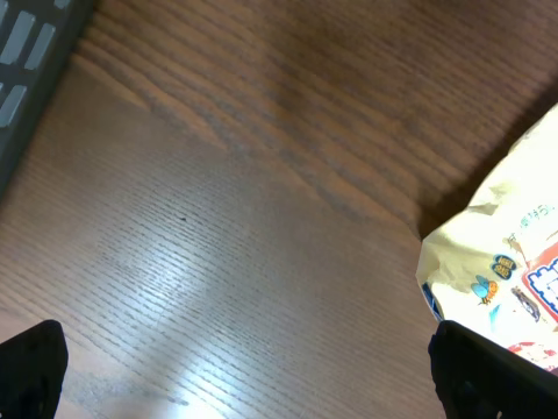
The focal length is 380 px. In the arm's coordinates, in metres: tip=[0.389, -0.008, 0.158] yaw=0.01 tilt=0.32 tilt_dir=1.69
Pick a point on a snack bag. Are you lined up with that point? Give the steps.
Snack bag: at (516, 262)
Where the gripper would land: (252, 226)
Offset right in the picture ~ 0.160 m
Offset up in the picture ~ -0.014 m
Picture right, in the arm's axes = (cos(yaw), sin(yaw)) = (cos(0.01), sin(0.01)) = (1.000, 0.010)
Picture up, in the arm's axes = (-sin(yaw), cos(yaw)) = (-0.010, 1.000)
Move = offset right * picture right + offset up * picture up = 0.160 * (1.000, 0.010) + (-0.014) * (-0.010, 1.000) = (0.160, -0.012) m
New position = tip + move = (0.389, -0.008) + (0.160, -0.012) = (0.549, -0.020) m
Length of the move = sqrt(0.160**2 + (-0.012)**2) = 0.160 m
Lined up (within 0.02 m)? 0.160 >= 0.02, so no
